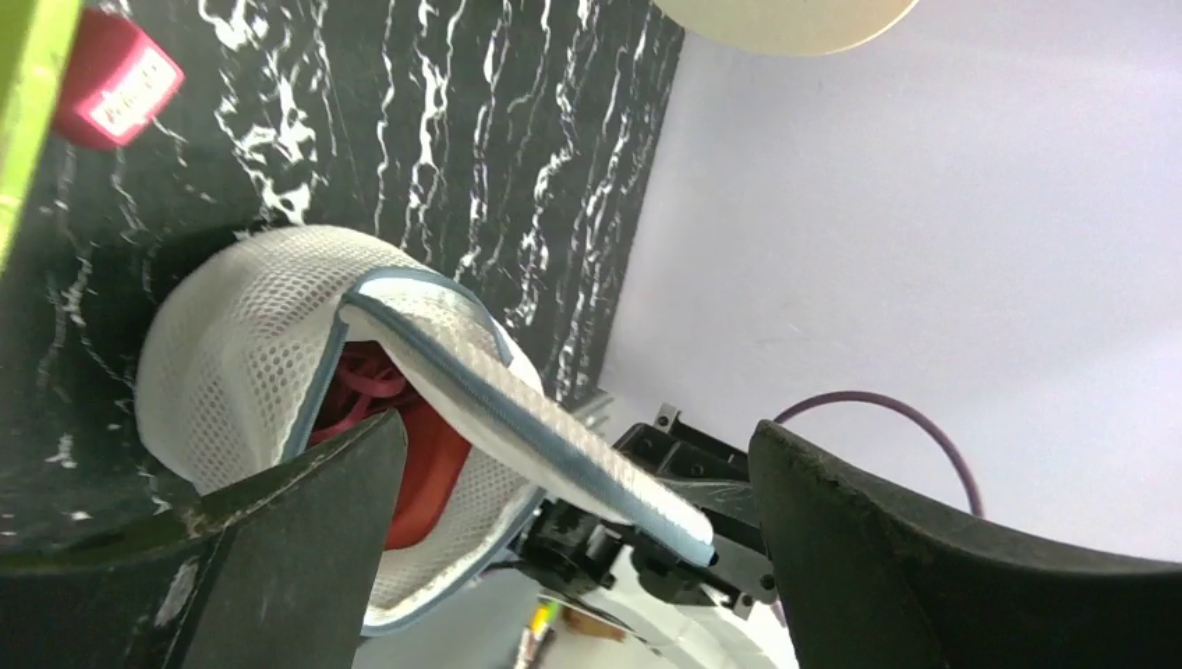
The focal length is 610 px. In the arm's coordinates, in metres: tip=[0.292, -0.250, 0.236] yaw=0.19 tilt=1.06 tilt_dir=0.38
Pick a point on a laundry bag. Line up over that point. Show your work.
Laundry bag: pixel (310, 289)
Where the gripper would land: (94, 208)
Error right in the picture ~ 0.019 m
Error up in the picture ~ -0.018 m
Picture right, in the arm's axes = (cos(yaw), sin(yaw)) = (cos(0.19), sin(0.19)) = (0.982, 0.189)
Picture up, in the arm's axes = (-sin(yaw), cos(yaw)) = (-0.189, 0.982)
Move = error right * picture right + error up * picture up = 0.019 * (0.982, 0.189) + (-0.018) * (-0.189, 0.982) = (0.022, -0.014) m
Goal = tip + move = (0.292, -0.250) + (0.022, -0.014) = (0.314, -0.264) m
Length of the move = sqrt(0.022**2 + (-0.014)**2) = 0.026 m
Lined up before the move (within 0.02 m)? 0.026 >= 0.02, so no
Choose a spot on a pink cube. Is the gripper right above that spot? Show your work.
Pink cube: pixel (120, 82)
Where the gripper would land: (94, 208)
Error right in the picture ~ 0.007 m
Error up in the picture ~ 0.054 m
Picture right, in the arm's axes = (cos(yaw), sin(yaw)) = (cos(0.19), sin(0.19)) = (0.982, 0.189)
Picture up, in the arm's axes = (-sin(yaw), cos(yaw)) = (-0.189, 0.982)
Move = error right * picture right + error up * picture up = 0.007 * (0.982, 0.189) + 0.054 * (-0.189, 0.982) = (-0.003, 0.054) m
Goal = tip + move = (0.292, -0.250) + (-0.003, 0.054) = (0.289, -0.196) m
Length of the move = sqrt((-0.003)**2 + 0.054**2) = 0.054 m
Lined up (within 0.02 m)? 0.054 >= 0.02, so no
